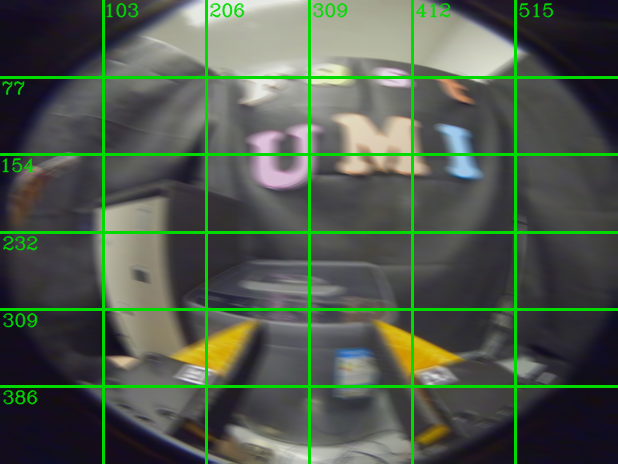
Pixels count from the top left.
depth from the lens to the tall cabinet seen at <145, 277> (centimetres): 28.1
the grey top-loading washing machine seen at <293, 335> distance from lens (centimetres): 22.5
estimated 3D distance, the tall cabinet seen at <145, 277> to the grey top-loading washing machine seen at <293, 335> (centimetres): 28.2
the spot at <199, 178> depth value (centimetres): 84.6
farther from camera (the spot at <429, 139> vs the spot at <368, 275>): spot at <429, 139>
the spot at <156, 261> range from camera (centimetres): 28.1
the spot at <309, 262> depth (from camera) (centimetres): 62.9
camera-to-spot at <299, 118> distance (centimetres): 76.6
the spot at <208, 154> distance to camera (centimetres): 84.4
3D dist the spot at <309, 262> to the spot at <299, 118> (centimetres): 66.2
